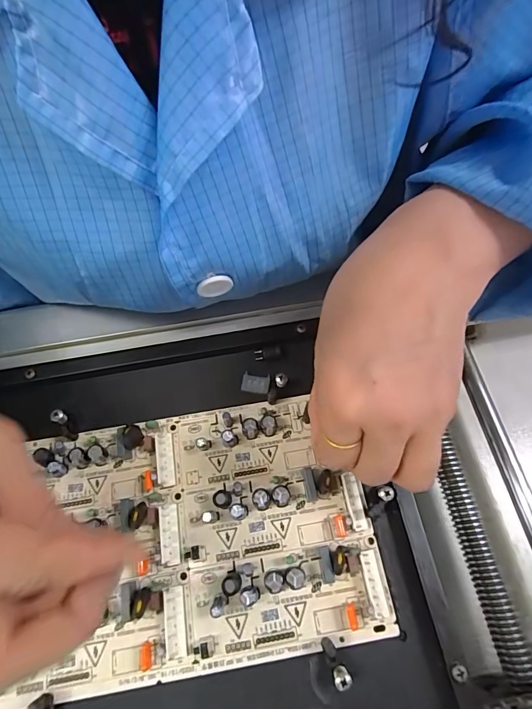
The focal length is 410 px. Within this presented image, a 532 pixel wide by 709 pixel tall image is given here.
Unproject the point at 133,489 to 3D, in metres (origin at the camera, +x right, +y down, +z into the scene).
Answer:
(-0.079, 0.081, 0.246)

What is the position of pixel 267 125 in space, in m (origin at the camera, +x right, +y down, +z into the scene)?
(0.001, -0.102, 0.183)

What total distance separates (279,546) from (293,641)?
1.75 inches

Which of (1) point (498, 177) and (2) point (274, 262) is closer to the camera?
(1) point (498, 177)

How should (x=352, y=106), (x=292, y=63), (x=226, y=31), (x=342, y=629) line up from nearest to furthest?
(x=226, y=31)
(x=292, y=63)
(x=352, y=106)
(x=342, y=629)

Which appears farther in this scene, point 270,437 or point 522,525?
point 522,525

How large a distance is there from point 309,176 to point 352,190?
0.029m

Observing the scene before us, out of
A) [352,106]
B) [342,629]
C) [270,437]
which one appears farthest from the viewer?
[270,437]

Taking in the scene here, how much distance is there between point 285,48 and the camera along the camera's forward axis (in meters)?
0.167

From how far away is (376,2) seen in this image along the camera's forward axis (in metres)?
0.166

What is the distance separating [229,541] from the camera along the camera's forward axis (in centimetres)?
23.2

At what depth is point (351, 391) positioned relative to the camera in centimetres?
16.6

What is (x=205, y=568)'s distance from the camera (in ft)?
0.743

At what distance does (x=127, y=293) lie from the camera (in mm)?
227

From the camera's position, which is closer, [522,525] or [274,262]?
[274,262]

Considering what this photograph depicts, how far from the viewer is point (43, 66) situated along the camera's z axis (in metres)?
0.151

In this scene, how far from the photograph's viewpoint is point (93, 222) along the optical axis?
196 mm

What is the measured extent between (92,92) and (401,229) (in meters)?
0.139

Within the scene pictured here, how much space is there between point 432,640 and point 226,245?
0.224 meters

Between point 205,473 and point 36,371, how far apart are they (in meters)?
0.132

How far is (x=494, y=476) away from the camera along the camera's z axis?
1.075 ft

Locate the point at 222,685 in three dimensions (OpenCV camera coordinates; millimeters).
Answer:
(-22, 165, 204)

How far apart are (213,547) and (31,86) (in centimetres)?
23.1
